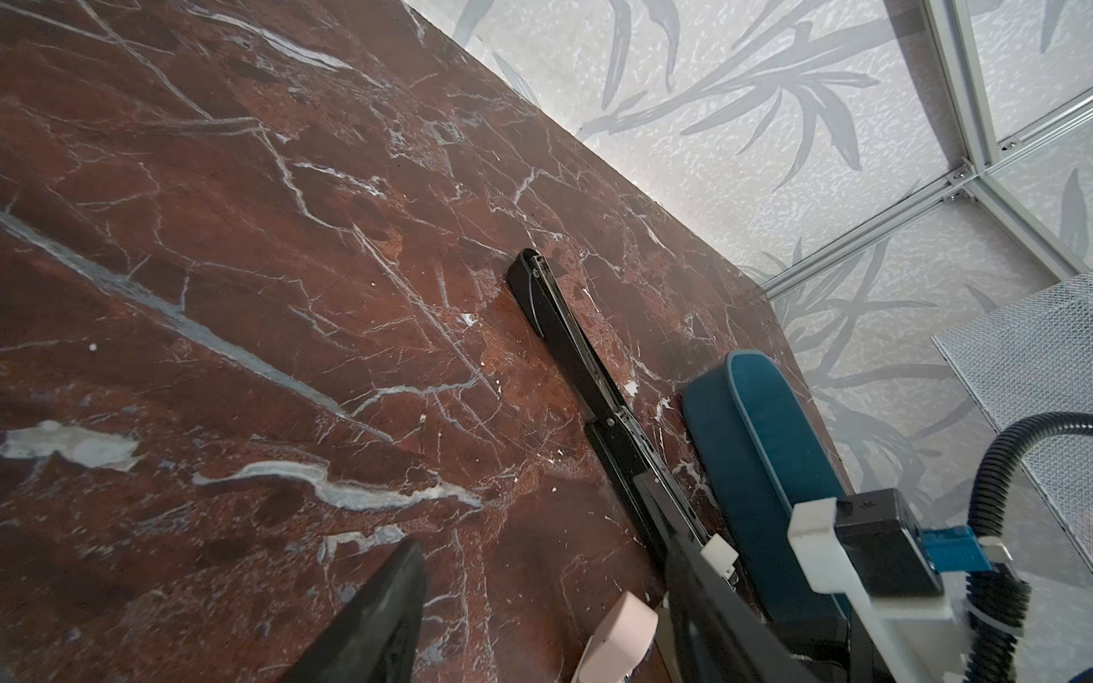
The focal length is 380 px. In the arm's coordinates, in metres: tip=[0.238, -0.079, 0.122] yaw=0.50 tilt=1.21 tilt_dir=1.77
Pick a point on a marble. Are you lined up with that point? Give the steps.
Marble: pixel (282, 186)
Spot straight below the gripper: (375, 600)
Gap right in the picture ~ -0.104 m
Gap up in the picture ~ 0.191 m
Picture right, in the arm's axes = (cos(yaw), sin(yaw)) = (cos(0.50), sin(0.50)) = (0.878, 0.479)
Picture up, in the arm's axes = (-sin(yaw), cos(yaw)) = (-0.479, 0.878)
Move = gap right * picture right + gap up * picture up = -0.104 * (0.878, 0.479) + 0.191 * (-0.479, 0.878) = (-0.183, 0.118) m
Target = tip + move = (0.238, -0.079) + (-0.183, 0.118) = (0.055, 0.039) m
Distance to move = sqrt((-0.183)**2 + 0.118**2) = 0.218 m
Lined up (within 0.02 m)? 0.218 >= 0.02, so no
